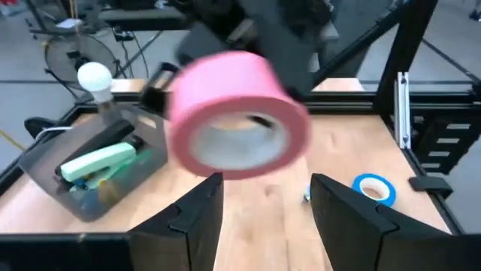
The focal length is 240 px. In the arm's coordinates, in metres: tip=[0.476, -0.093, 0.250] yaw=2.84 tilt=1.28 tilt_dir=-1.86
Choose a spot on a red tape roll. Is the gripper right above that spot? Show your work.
Red tape roll: pixel (226, 86)
Where the gripper would land: (264, 180)
Error right in the picture ≈ -0.015 m
Error up in the picture ≈ 0.003 m
Picture right, in the arm's axes = (cos(yaw), sin(yaw)) = (cos(2.84), sin(2.84)) = (-0.955, 0.297)
Picture up, in the arm's axes = (-sin(yaw), cos(yaw)) = (-0.297, -0.955)
Move = error right · picture right + error up · picture up = -0.015 · (-0.955, 0.297) + 0.003 · (-0.297, -0.955) = (0.013, -0.007) m
Target = tip + move = (0.476, -0.093) + (0.013, -0.007) = (0.489, -0.100) m
Length of the move = √(0.013² + (-0.007)²) = 0.015 m
Lined up (within 0.02 m)? 0.015 < 0.02, so yes
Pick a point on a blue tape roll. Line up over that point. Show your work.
Blue tape roll: pixel (366, 181)
Where the gripper would land: (264, 180)
Error right in the picture ≈ 0.178 m
Error up in the picture ≈ 0.191 m
Picture right, in the arm's axes = (cos(yaw), sin(yaw)) = (cos(2.84), sin(2.84)) = (-0.955, 0.297)
Picture up, in the arm's axes = (-sin(yaw), cos(yaw)) = (-0.297, -0.955)
Move = error right · picture right + error up · picture up = 0.178 · (-0.955, 0.297) + 0.191 · (-0.297, -0.955) = (-0.227, -0.130) m
Target = tip + move = (0.476, -0.093) + (-0.227, -0.130) = (0.249, -0.223) m
Length of the move = √((-0.227)² + (-0.130)²) = 0.262 m
Lined up before moving (within 0.02 m)? 0.262 ≥ 0.02, so no
